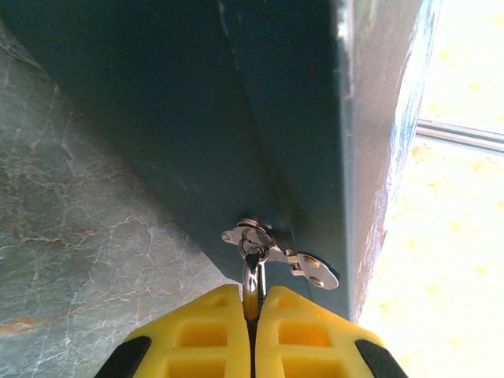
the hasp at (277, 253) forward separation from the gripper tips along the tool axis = 1.5 centimetres
